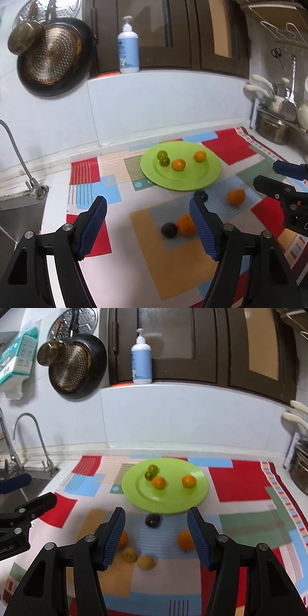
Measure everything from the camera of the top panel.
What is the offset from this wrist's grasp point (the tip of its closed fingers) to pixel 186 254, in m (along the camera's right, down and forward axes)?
(0.061, 0.124, 0.066)

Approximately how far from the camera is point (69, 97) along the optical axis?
327 millimetres

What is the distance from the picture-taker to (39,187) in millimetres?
315

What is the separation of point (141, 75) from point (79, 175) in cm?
33.3

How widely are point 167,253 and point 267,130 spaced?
66.6cm

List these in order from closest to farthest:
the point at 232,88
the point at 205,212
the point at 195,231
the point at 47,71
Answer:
the point at 205,212 < the point at 195,231 < the point at 47,71 < the point at 232,88

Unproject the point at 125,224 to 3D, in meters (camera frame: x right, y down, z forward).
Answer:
(-0.054, 0.135, 0.251)

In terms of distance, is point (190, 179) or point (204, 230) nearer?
point (204, 230)

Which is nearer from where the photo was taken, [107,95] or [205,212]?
[205,212]

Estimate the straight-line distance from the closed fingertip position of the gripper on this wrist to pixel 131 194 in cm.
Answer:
20.2

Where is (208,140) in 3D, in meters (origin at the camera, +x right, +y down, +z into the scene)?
(0.205, -0.054, 0.521)

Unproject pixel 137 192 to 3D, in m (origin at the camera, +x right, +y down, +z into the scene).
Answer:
(-0.038, 0.088, 0.324)

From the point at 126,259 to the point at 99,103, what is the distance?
380mm

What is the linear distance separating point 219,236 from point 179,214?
0.215 meters

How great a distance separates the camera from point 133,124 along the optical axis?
1.453 feet

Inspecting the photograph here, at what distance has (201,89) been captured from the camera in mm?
464

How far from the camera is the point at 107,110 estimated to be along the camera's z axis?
391 millimetres

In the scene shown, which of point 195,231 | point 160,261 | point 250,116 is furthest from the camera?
point 250,116

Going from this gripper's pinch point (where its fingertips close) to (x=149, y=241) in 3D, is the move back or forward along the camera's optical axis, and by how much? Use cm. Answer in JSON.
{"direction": "forward", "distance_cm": 9.2}

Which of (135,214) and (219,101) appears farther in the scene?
(219,101)

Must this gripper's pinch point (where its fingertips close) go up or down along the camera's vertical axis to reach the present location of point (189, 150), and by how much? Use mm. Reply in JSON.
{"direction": "up", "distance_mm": 51}

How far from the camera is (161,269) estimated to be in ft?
0.572

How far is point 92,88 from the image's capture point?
0.342m

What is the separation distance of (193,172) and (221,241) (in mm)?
313

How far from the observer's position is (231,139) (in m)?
0.526

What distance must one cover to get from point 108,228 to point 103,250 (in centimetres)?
4.9

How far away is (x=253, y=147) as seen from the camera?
484mm
